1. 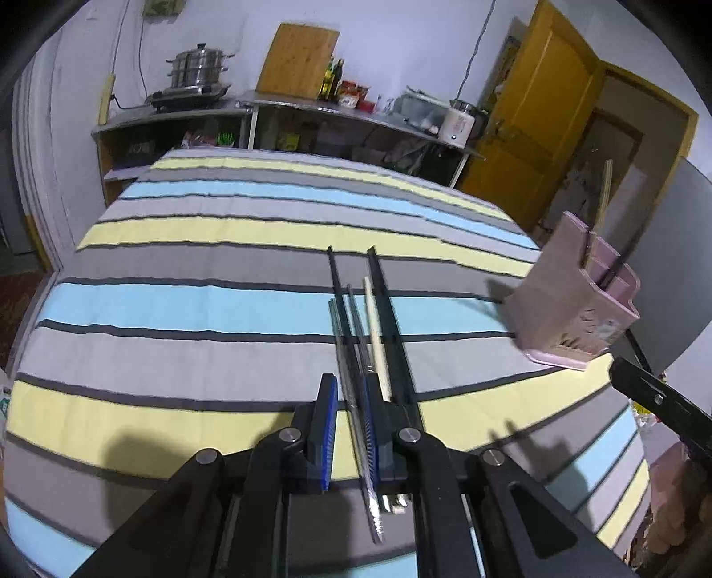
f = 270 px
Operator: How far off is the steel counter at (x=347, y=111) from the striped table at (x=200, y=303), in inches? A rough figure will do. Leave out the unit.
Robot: 45
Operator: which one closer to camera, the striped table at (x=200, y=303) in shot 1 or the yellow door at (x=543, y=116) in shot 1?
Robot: striped table
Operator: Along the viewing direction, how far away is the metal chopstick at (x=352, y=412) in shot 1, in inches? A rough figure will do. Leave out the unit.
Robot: 7
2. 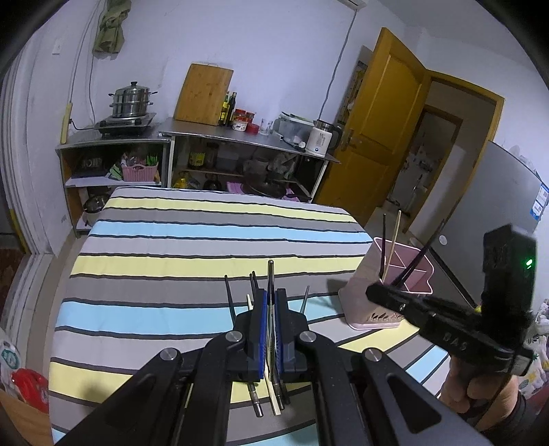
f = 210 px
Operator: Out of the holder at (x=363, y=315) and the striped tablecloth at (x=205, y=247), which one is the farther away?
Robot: striped tablecloth
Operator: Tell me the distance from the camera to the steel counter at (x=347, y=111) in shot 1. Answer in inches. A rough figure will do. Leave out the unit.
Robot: 37
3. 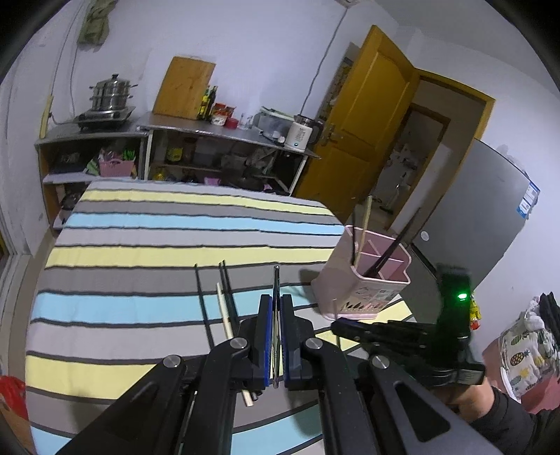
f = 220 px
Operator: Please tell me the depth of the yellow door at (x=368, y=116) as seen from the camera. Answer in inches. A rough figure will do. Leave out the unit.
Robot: 56
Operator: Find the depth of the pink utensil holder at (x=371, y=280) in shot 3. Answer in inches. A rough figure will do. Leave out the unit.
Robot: 12
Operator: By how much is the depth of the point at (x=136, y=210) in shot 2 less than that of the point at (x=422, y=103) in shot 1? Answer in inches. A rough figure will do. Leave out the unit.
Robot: 26
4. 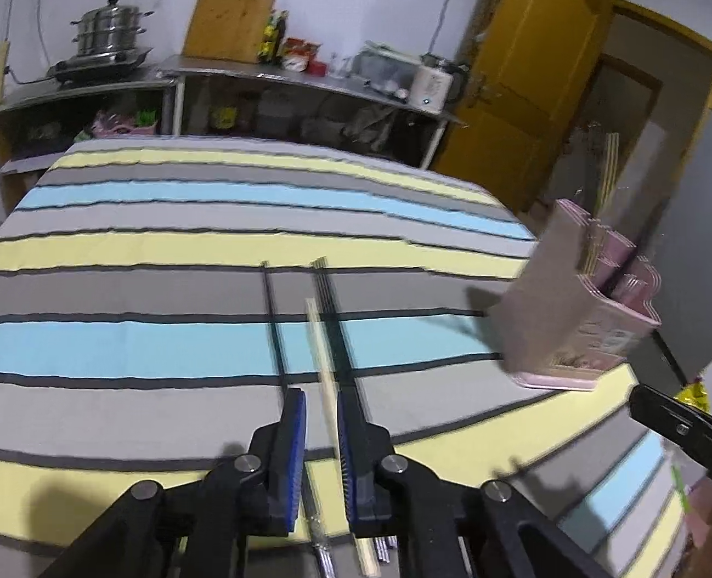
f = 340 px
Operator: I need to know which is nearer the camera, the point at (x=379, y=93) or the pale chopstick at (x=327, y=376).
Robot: pale chopstick at (x=327, y=376)
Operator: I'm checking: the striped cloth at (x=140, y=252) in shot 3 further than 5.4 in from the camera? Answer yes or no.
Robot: yes
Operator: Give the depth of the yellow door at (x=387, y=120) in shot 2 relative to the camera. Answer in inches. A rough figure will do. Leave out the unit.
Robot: 53
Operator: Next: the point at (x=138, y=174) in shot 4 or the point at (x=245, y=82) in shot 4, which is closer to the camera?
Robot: point at (x=138, y=174) in shot 4
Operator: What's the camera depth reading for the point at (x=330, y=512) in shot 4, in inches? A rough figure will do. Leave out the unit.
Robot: 6
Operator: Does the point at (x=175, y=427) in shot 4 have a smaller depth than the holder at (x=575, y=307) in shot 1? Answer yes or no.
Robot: yes
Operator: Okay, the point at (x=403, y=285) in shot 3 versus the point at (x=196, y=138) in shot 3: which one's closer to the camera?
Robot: point at (x=403, y=285) in shot 3
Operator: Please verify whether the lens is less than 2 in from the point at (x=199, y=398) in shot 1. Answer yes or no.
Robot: no
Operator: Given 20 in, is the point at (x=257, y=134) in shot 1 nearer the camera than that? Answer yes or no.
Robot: no
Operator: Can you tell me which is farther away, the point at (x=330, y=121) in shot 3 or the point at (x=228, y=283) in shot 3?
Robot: point at (x=330, y=121) in shot 3
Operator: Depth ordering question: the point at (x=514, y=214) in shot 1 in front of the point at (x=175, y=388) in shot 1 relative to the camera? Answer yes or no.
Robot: no
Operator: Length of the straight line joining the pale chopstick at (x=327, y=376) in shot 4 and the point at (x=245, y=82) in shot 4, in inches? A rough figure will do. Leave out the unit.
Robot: 55
